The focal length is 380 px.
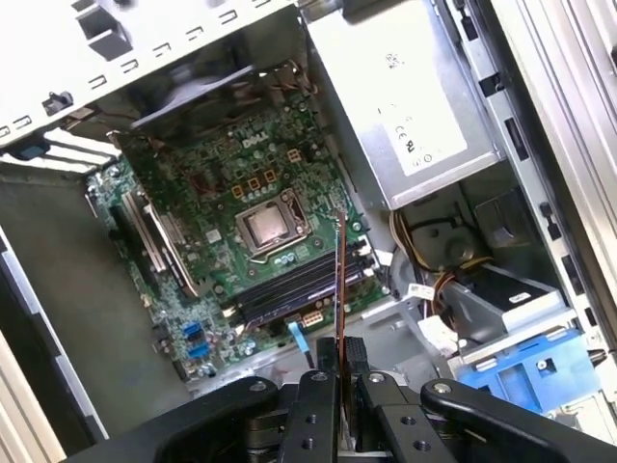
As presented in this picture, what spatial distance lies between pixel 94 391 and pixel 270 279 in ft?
0.579

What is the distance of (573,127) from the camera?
38.9 centimetres

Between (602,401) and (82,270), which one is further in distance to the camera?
(82,270)

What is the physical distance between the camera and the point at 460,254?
15.63 inches

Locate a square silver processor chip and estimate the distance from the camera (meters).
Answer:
[265, 227], 0.387 meters

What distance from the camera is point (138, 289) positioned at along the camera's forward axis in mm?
400

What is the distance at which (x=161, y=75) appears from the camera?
0.240 metres

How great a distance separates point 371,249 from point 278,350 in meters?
0.149

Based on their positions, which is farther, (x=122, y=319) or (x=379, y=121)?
(x=122, y=319)

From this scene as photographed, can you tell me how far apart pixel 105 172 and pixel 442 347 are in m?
0.361

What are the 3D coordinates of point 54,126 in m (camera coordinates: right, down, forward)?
(-0.169, -0.072, 0.250)

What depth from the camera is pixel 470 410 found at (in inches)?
3.74

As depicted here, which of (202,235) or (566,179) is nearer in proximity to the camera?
(566,179)

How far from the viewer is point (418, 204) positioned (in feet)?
1.289

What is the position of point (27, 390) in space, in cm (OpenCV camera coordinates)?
(-18.2, 10.0, 24.3)

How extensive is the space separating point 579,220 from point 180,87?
26.2 cm

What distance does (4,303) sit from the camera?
9.60 inches

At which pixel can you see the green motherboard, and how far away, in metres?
(194, 193), 0.392 metres

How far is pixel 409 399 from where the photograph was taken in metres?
0.108
